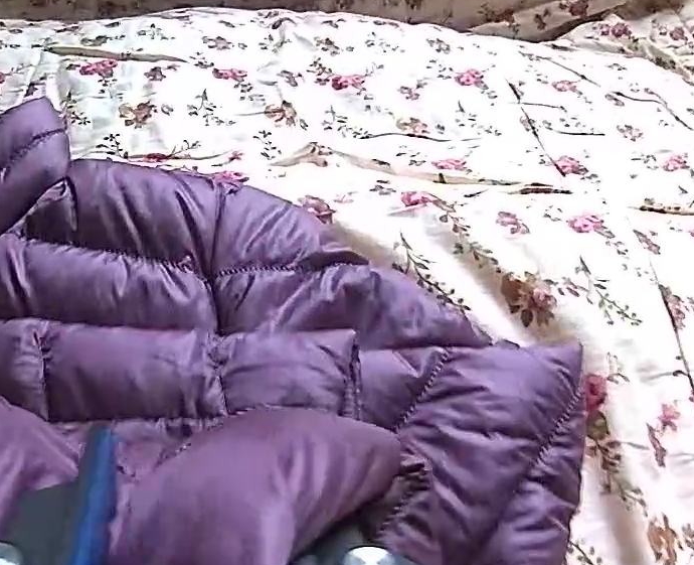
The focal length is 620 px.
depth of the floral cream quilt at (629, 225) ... 33.0 centimeters.
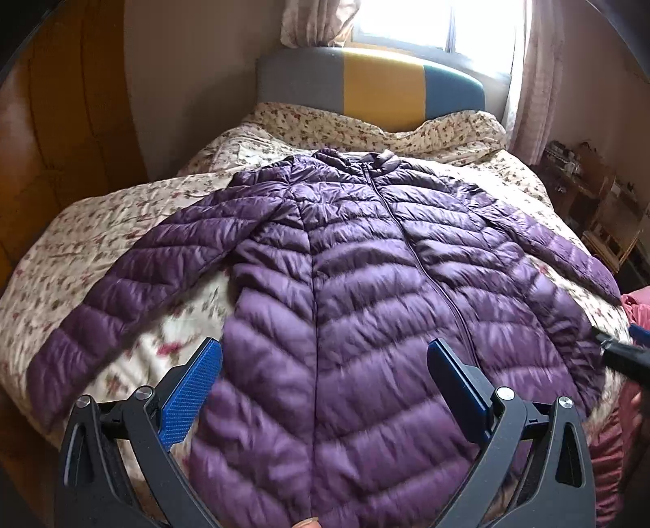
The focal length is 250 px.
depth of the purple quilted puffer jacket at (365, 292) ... 24.4 centimeters.
